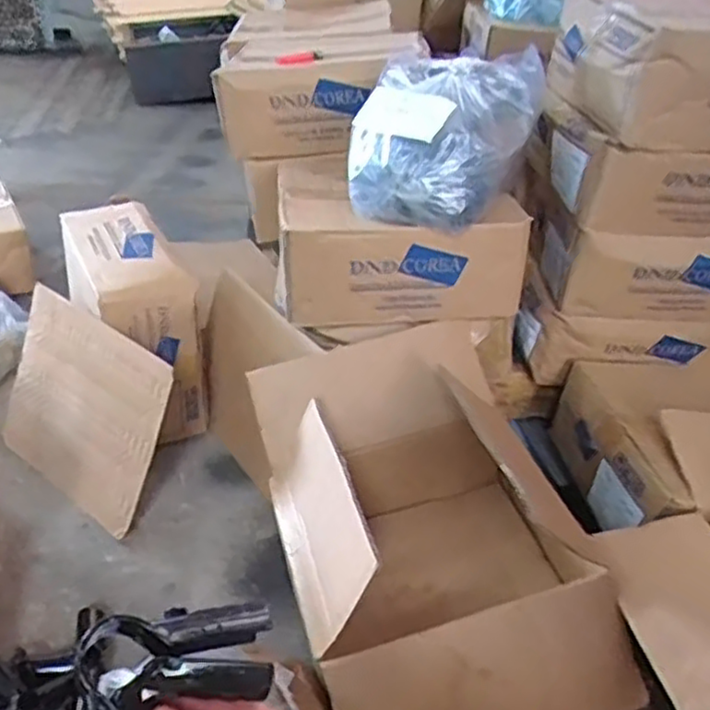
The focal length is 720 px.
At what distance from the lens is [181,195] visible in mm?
2082

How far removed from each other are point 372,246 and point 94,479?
1.681ft

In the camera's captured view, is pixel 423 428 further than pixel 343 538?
Yes

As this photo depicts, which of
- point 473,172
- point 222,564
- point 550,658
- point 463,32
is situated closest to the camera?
point 550,658

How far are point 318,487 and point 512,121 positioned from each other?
52.6cm

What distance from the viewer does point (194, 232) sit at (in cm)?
207.5

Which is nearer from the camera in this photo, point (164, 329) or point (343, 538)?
point (343, 538)

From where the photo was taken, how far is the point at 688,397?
1.029m

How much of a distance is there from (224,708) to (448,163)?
2.301ft

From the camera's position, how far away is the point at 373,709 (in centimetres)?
69.6

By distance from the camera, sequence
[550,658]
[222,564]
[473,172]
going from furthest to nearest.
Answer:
1. [222,564]
2. [473,172]
3. [550,658]

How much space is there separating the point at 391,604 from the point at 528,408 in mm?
409

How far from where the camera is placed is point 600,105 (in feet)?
3.149

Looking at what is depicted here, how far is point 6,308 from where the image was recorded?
1.240 m

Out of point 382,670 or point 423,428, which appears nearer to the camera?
point 382,670

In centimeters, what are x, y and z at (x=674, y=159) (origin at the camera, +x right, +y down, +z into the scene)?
(39.8, -24.3, 89.5)

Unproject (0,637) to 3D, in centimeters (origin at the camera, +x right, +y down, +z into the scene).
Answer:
(-42.0, 33.5, 85.1)

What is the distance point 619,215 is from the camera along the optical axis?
94.6 centimetres

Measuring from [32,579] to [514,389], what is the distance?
28.61 inches

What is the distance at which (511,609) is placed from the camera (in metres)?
0.695

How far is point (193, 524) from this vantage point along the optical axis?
40.75 inches

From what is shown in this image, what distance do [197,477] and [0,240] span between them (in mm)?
714

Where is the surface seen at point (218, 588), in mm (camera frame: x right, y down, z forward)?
(-177, 304, 936)
